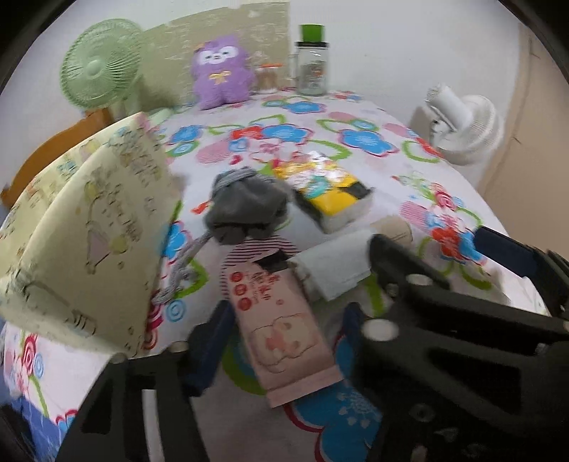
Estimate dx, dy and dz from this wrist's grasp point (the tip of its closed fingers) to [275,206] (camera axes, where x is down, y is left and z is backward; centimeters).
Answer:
(-6.3, 0.7, -1.3)

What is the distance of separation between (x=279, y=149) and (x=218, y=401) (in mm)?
258

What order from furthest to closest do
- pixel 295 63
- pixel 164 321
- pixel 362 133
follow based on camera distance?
pixel 295 63 → pixel 362 133 → pixel 164 321

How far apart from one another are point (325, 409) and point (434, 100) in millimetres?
737

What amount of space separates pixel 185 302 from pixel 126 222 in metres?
0.07

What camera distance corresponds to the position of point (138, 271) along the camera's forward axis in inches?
4.58

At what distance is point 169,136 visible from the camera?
32.2 centimetres

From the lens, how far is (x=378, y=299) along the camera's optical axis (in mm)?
128

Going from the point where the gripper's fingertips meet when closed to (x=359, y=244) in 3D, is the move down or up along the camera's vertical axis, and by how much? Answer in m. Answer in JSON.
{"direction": "up", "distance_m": 0.037}

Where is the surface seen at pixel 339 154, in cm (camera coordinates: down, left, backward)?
(-11.1, -6.2, -23.5)

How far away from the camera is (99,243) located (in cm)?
8.1

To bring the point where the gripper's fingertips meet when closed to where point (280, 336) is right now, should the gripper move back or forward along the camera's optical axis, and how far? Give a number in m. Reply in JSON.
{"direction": "back", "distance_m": 0.030}

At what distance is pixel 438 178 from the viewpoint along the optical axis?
0.695 ft

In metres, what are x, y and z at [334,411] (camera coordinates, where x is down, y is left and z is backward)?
(0.086, -0.025, -0.090)

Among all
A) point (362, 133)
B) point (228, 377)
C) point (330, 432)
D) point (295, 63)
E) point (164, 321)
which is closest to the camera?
point (330, 432)

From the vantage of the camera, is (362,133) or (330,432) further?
(362,133)

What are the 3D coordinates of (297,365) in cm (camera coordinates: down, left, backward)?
(5.5, -0.5, -9.3)

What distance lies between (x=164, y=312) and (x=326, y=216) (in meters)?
0.13

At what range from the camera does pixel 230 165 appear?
9.07 inches

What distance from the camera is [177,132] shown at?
0.33 metres

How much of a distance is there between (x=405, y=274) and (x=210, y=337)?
80 mm

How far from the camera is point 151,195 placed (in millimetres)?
139

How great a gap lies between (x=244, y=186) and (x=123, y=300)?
0.11 metres

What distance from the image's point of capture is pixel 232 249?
0.16 metres

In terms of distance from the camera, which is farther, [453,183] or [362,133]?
[362,133]

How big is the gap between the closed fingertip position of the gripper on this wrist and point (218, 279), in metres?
0.05

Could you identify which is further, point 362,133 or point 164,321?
point 362,133
